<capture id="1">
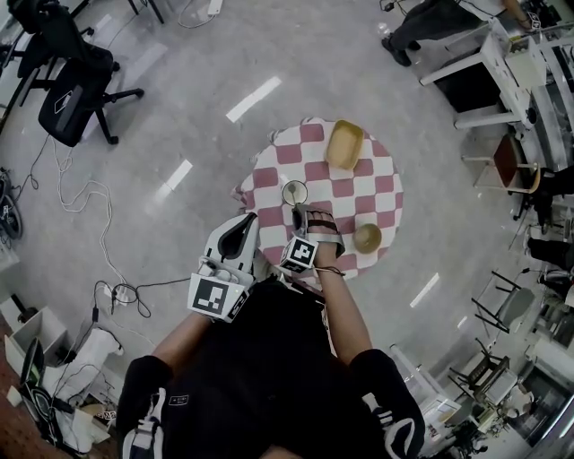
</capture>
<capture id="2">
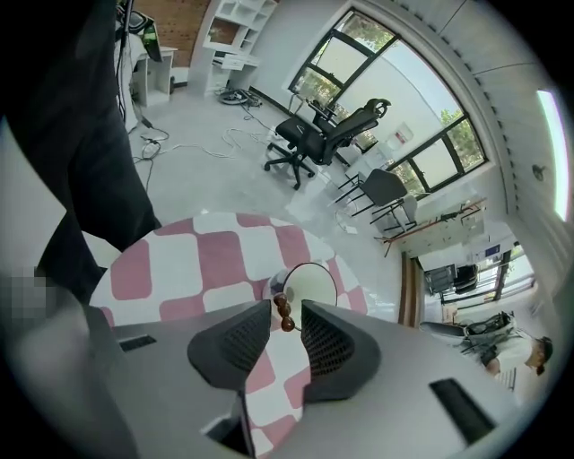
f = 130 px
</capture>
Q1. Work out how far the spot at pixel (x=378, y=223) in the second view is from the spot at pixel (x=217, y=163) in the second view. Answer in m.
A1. Approximately 2.615 m

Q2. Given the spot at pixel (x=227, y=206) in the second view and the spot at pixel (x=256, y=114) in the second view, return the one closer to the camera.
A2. The spot at pixel (x=227, y=206) in the second view

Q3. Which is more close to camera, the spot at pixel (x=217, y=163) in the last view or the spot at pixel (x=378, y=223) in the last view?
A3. The spot at pixel (x=217, y=163) in the last view

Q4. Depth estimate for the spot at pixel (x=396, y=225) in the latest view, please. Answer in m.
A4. Approximately 2.281 m

